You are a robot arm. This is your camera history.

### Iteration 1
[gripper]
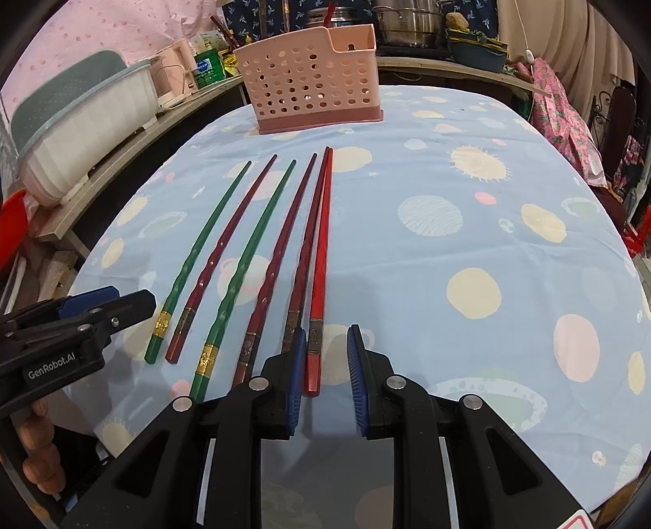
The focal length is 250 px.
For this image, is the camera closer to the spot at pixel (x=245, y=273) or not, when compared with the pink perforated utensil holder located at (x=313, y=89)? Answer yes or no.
yes
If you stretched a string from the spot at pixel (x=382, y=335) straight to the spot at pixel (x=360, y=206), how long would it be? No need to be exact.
Just about 105 mm.
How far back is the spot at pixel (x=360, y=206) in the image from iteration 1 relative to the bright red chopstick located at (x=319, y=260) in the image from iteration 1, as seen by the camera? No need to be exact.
Around 30 mm deeper.
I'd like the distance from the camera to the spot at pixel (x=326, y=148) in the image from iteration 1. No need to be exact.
Its depth is about 257 mm.

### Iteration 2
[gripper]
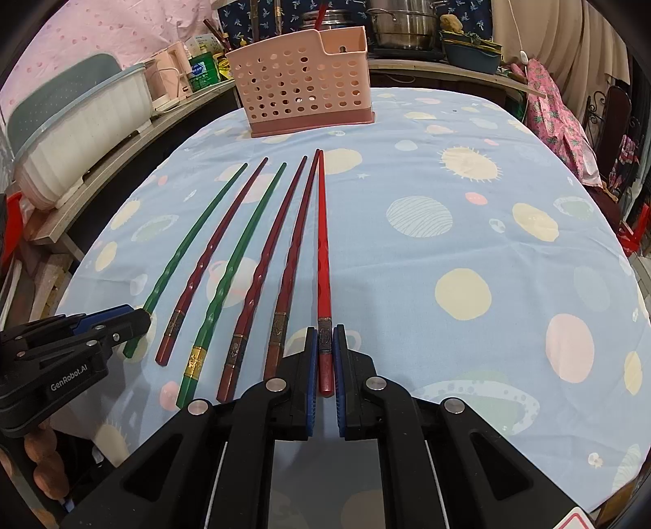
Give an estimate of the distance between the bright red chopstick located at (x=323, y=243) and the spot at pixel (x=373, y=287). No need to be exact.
Roughly 47 mm in a straight line.
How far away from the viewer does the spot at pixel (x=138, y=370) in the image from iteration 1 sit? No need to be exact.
132 mm.

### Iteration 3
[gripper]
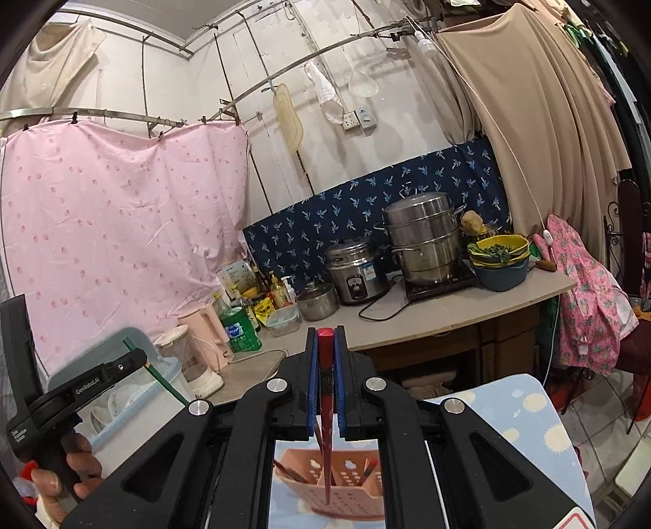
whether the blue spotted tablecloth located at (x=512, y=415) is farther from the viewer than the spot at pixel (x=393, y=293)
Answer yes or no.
no
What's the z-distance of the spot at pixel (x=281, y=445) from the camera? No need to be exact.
475 mm, roughly.
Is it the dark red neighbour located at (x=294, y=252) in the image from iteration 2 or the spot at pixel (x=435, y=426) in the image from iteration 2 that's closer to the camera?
The spot at pixel (x=435, y=426) in the image from iteration 2.
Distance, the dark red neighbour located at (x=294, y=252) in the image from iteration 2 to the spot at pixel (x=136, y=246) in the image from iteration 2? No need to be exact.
roughly 196 mm
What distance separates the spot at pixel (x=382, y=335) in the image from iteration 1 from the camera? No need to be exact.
That's 125 mm.
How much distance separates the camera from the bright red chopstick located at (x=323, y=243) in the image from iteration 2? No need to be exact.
It's 169 mm away.
